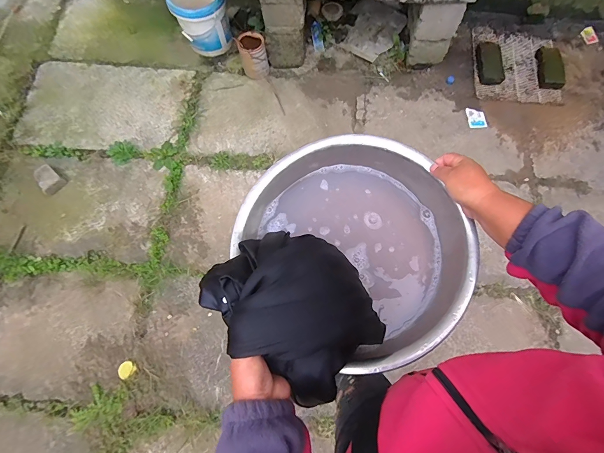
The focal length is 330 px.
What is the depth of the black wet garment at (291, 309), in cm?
42.2
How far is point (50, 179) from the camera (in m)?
1.44
